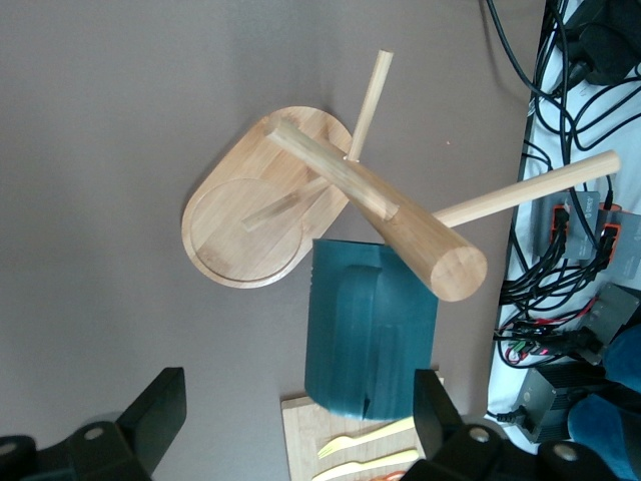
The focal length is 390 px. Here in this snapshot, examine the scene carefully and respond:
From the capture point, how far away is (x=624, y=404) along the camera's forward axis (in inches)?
22.95

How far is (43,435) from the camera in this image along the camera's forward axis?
1.578 ft

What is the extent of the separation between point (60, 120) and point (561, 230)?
0.539 metres

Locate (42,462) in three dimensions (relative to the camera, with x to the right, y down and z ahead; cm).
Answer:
(-7.4, 5.8, 10.2)

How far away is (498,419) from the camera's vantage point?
66.2 centimetres

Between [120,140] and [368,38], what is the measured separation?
10.19 inches

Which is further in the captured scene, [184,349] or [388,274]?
[184,349]

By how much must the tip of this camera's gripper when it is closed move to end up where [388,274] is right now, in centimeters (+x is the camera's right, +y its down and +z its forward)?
(4.4, -4.7, 3.7)

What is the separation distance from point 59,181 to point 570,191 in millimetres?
542

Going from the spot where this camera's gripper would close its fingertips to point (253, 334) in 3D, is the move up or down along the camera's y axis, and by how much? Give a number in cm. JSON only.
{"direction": "down", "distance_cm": 5.0}

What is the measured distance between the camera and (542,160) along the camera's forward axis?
1.558ft

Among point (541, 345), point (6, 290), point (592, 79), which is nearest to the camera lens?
point (6, 290)

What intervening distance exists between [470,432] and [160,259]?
38.7 cm

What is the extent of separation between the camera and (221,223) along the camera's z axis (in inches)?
16.22

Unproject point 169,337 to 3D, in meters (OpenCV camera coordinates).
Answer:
(-0.185, 0.111, 0.464)

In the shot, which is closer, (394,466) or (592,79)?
(592,79)

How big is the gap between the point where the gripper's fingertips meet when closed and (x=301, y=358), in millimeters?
366

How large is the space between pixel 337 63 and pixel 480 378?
508mm

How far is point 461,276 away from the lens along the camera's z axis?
15.1 centimetres

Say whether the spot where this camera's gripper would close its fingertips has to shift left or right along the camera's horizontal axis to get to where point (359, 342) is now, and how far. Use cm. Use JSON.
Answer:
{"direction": "right", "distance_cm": 2.8}

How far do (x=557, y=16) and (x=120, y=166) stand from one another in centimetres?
47.4

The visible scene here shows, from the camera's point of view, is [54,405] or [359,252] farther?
[54,405]

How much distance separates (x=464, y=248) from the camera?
147 millimetres

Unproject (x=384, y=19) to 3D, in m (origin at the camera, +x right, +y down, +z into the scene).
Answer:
(0.059, -0.219, 0.375)

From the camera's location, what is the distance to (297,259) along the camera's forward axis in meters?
0.448

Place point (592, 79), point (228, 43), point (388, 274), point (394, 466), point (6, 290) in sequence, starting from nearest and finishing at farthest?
point (388, 274), point (228, 43), point (6, 290), point (592, 79), point (394, 466)

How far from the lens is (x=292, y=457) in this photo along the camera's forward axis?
0.572 metres
